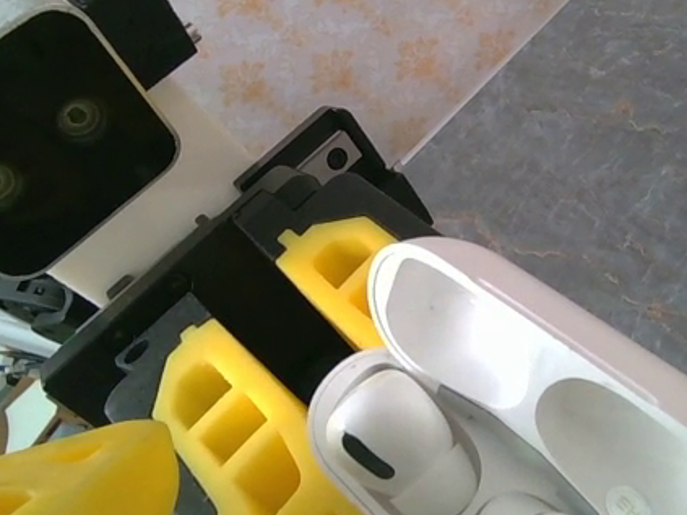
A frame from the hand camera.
Best lateral move for the gripper to clear the case at (569,418): left.
Gripper direction (vertical, image) to get away from the case at (569,418): down.
